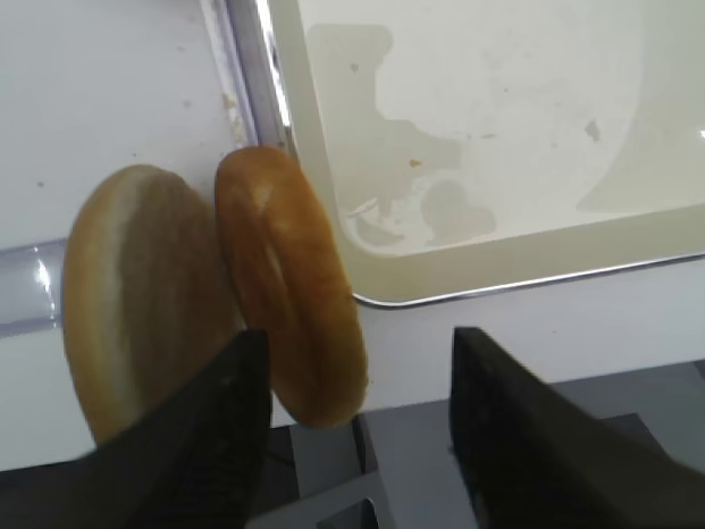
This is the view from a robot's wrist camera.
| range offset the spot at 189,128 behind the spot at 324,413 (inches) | 2 |
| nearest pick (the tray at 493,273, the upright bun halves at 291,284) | upright bun halves |
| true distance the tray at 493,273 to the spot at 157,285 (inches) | 5 |
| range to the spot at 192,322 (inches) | 6 |
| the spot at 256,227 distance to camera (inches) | 6 |
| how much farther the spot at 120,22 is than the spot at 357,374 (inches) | 2 |
